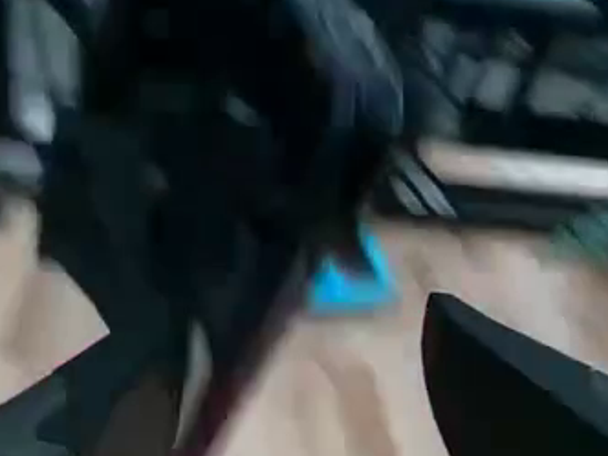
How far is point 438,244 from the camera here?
2.008ft

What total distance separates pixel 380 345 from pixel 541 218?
304 millimetres

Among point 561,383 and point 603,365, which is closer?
point 561,383

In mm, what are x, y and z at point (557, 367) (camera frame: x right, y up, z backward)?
(32, -18, -78)

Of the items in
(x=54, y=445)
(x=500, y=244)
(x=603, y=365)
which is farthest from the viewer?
(x=500, y=244)

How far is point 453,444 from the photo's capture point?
0.10 m

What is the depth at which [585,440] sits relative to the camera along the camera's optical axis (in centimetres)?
6.5

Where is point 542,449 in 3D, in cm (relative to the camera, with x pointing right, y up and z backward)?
(2.8, -2.6, -7.2)

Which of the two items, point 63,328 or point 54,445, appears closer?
point 54,445

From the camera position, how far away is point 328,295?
0.49 meters

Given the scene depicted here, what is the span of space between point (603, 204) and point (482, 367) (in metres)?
0.73

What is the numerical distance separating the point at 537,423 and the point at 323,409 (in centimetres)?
35.3

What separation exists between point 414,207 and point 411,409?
0.27 m

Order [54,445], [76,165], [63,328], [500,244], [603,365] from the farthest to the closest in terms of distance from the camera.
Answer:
[500,244], [603,365], [63,328], [76,165], [54,445]

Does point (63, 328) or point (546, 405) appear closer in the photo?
point (546, 405)

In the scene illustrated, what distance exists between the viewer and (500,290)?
570mm

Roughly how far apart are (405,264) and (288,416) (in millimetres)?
224

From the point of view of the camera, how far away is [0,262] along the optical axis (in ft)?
1.51

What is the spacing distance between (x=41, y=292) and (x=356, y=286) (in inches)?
10.08

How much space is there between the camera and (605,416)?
66mm

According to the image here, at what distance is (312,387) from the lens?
425 mm

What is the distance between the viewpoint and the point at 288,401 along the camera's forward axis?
0.41 m

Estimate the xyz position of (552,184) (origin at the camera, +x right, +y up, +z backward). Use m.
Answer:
(0.302, 0.054, -0.754)
